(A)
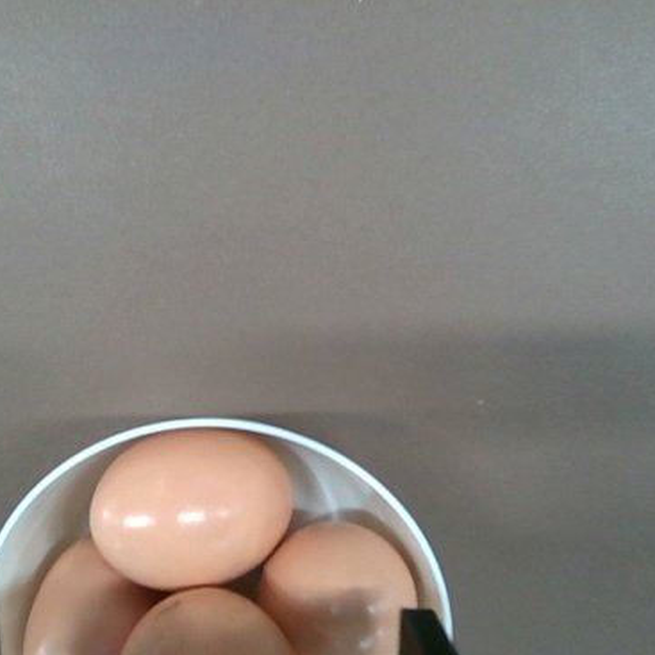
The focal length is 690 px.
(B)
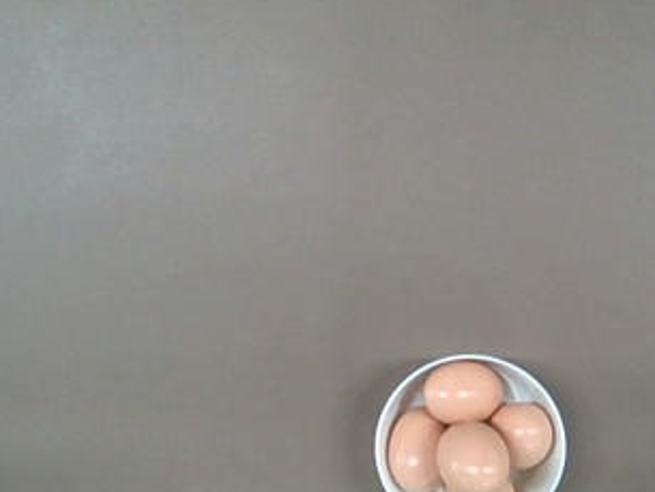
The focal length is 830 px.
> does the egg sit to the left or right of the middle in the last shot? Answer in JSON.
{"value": "right"}
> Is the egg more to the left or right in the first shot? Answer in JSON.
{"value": "left"}
